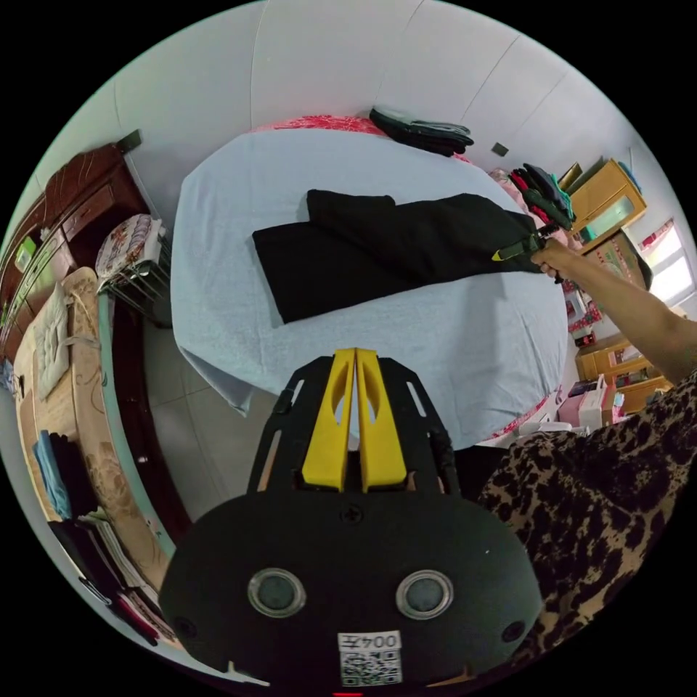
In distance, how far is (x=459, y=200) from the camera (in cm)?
50.8

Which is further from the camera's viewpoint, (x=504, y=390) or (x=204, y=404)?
(x=204, y=404)

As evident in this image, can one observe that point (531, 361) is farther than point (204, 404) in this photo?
No

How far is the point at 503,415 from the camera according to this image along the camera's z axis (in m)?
0.37

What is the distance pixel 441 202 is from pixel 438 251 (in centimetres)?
24.2

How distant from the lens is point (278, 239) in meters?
0.34

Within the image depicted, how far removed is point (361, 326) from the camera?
35.3 centimetres

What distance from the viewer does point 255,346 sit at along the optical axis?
31.1 centimetres

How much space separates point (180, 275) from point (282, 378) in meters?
0.30

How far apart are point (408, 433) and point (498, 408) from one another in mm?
439

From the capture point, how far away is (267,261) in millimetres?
329

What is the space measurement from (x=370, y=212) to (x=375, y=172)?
242mm

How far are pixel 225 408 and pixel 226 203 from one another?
106.5 cm

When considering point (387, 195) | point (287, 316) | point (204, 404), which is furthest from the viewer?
point (204, 404)

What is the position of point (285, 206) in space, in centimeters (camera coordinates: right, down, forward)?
(-14.6, -33.3, 37.4)

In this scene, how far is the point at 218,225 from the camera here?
331mm

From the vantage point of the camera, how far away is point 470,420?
14.18 inches

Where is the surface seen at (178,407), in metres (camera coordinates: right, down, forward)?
(-1.052, 0.323, 0.952)

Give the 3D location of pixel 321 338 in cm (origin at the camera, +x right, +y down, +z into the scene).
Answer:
(-4.7, -2.6, 33.3)

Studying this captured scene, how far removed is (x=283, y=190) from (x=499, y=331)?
63.5 cm

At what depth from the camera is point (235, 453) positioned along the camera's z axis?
96.6cm

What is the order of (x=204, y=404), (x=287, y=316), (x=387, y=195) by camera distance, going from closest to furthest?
(x=287, y=316), (x=387, y=195), (x=204, y=404)

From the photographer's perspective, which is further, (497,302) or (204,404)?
(204,404)
